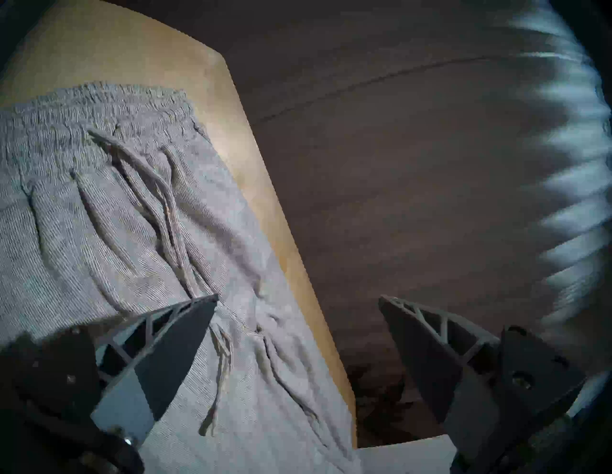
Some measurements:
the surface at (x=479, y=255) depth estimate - 1108mm
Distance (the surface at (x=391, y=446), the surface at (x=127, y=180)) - 1255mm
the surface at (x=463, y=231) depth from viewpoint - 1065mm
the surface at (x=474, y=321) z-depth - 1288mm
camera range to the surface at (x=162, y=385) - 70mm
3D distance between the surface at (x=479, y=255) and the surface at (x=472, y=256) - 38mm
